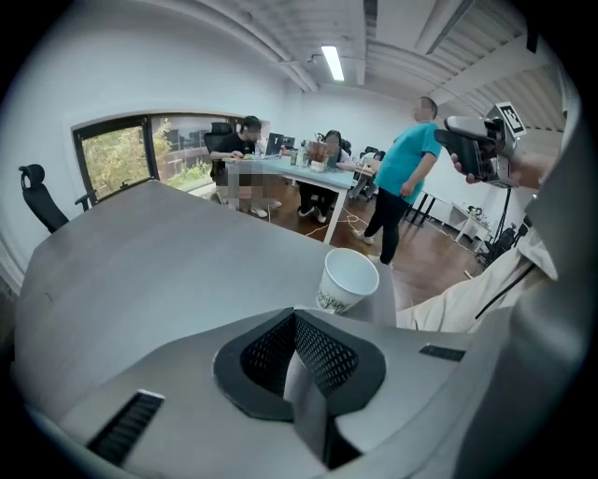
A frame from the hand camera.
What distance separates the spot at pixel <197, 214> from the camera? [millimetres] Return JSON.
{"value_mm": 373}
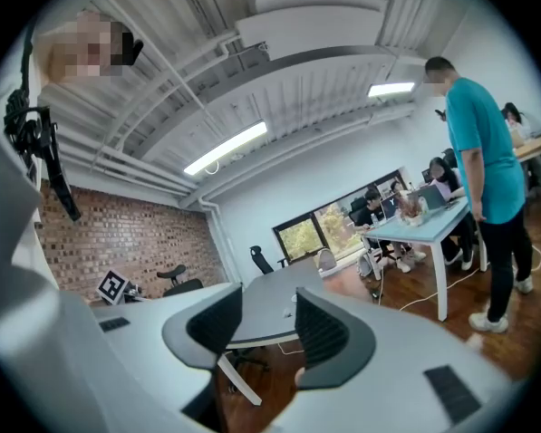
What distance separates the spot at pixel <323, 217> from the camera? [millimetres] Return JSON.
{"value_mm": 2866}
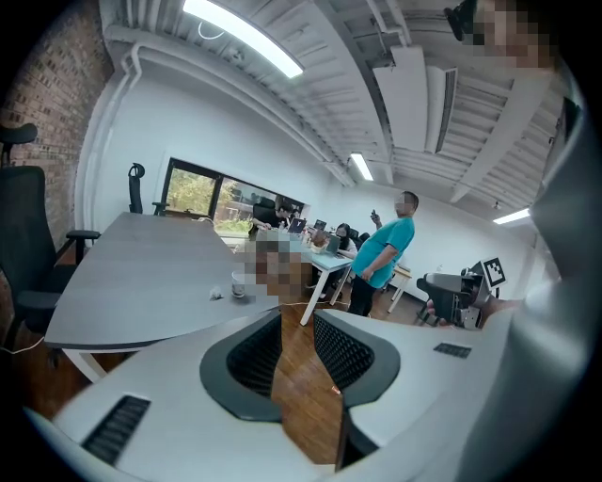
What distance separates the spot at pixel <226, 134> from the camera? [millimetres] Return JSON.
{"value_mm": 1886}
